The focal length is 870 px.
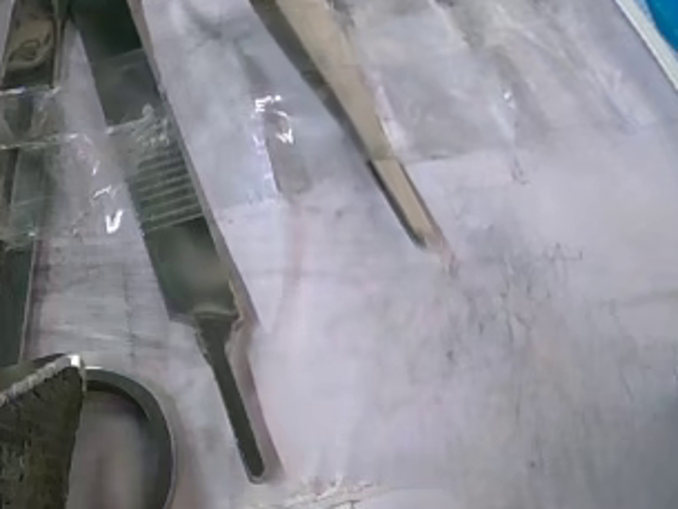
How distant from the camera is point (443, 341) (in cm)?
10.8

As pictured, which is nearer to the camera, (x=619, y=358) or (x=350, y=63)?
(x=619, y=358)

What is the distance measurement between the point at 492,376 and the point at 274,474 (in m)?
0.029

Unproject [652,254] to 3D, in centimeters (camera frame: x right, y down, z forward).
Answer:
(4.1, 0.0, 11.6)

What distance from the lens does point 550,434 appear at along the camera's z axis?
0.101m

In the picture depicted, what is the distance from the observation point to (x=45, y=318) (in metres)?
0.110

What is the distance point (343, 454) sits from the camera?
100 mm

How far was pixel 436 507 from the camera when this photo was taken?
96 mm

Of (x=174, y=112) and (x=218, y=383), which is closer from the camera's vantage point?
(x=218, y=383)

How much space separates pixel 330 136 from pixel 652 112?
0.047m

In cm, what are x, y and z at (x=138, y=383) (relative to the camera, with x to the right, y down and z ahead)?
(-2.5, 1.6, 10.5)

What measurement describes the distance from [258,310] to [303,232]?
0.52 inches

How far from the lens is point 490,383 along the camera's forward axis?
0.343ft

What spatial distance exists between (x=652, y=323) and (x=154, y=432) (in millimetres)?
63

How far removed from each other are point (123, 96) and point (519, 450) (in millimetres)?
78

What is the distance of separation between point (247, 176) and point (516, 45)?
48 millimetres

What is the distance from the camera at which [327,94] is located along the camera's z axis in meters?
0.131

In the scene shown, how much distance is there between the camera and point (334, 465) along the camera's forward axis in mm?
99

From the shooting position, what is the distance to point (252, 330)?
0.108m

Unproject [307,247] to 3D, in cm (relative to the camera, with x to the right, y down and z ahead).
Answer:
(-0.4, -0.1, 11.5)

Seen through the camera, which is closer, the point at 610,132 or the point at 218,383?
the point at 218,383
